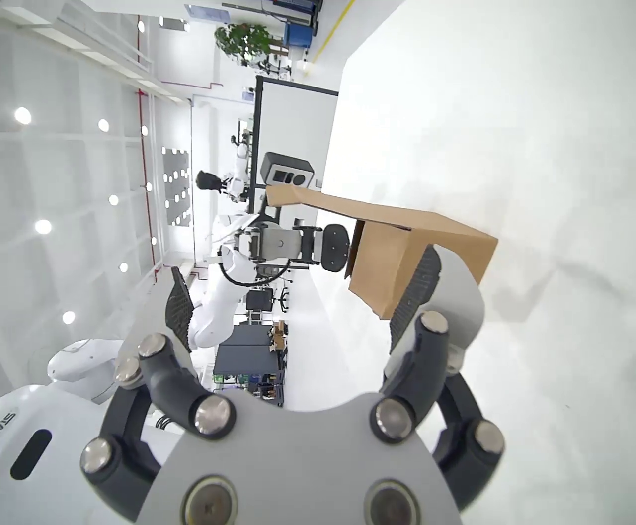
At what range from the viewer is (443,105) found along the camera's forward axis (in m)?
0.24

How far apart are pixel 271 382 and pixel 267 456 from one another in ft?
16.44

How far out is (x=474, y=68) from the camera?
0.665 ft

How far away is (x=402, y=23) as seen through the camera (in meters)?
0.33

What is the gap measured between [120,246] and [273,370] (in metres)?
3.95

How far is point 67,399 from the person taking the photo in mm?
381

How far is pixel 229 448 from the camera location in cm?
5.3

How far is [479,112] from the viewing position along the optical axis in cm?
19.7

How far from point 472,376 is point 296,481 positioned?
0.21 metres

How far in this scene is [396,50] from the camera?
1.129 ft

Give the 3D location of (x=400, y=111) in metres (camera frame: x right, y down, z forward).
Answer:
(0.139, -0.205, 0.328)

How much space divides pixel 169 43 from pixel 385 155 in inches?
280.88

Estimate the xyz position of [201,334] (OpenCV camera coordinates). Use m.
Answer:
(-0.233, 0.181, 0.557)

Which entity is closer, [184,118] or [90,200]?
[90,200]

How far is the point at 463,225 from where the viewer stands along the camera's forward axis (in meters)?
0.20

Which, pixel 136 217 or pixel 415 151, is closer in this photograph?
pixel 415 151

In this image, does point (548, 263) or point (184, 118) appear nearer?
point (548, 263)
